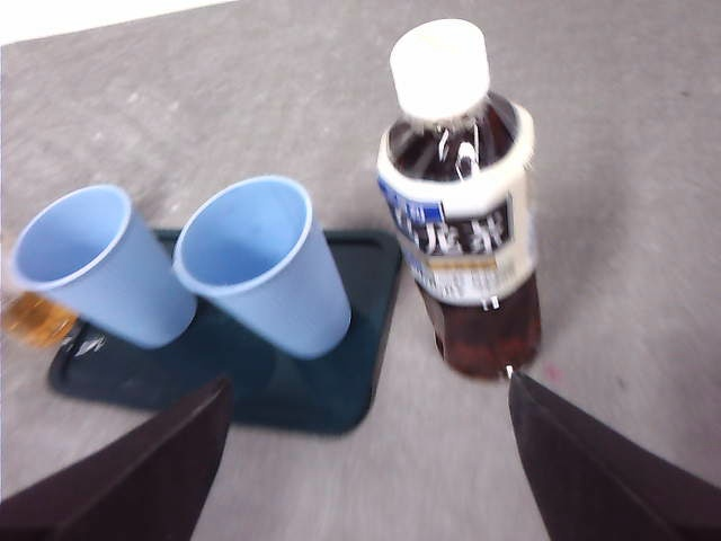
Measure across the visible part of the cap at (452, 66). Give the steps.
Real size ≈ 3.0 cm
Edges: (394, 78), (487, 60)
Apparent size = √((487 - 394)² + (78 - 60)²) = 95 px
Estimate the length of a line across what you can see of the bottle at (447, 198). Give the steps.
Real size ≈ 5.5 cm
Edges: (386, 201), (531, 196)
Apparent size = √((531 - 386)² + (201 - 196)²) = 145 px
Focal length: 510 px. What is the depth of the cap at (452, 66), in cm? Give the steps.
Depth = focal length × real size / apparent size = 510 × 3.0 / 95 = 16.1 cm
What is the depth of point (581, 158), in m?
0.385
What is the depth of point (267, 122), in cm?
51.8
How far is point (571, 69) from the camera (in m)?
0.443
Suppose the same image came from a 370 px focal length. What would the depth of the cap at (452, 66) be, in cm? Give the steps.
Depth = focal length × real size / apparent size = 370 × 3.0 / 95 = 11.7 cm
